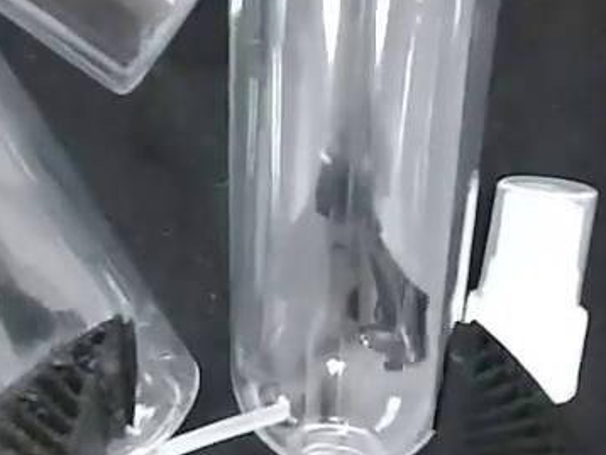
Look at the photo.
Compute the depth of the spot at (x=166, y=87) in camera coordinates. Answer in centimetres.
Roughly 15.0 centimetres.

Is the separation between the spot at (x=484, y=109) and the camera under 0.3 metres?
Yes.

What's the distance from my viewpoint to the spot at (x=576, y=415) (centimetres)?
Roughly 18.3 centimetres.

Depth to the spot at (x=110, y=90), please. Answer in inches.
Roughly 5.8 inches.

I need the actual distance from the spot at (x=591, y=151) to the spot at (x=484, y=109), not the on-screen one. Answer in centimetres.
Roughly 2.5 centimetres.

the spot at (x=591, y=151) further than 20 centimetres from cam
No.

